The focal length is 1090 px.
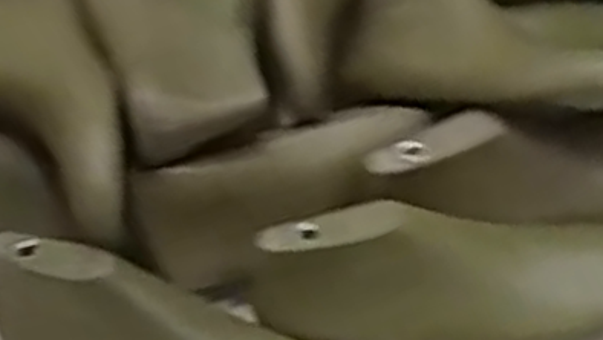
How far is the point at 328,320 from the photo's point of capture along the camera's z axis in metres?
0.703

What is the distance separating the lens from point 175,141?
0.682 meters

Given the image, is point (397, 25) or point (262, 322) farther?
point (397, 25)

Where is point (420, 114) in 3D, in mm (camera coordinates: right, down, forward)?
(82, -38, 751)

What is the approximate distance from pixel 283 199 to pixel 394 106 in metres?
0.119

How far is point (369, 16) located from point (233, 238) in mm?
218

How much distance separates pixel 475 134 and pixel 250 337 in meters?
0.199

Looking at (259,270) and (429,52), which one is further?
(429,52)

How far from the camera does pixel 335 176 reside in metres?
0.722

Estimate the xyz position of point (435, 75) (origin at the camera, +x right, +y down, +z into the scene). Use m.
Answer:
(0.097, -0.068, 0.793)

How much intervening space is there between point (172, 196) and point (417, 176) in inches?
6.27

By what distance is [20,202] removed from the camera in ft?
2.448

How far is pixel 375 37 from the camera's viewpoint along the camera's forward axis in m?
0.812

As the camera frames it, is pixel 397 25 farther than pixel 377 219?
Yes

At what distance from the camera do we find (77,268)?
0.667 meters

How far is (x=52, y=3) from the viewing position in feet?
2.683

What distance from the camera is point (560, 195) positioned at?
2.414 feet

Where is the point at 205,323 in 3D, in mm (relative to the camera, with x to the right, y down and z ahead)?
(-60, 96, 684)

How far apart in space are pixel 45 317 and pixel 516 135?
32.8cm

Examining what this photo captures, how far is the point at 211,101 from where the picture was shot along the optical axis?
2.255ft

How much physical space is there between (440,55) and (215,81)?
180mm
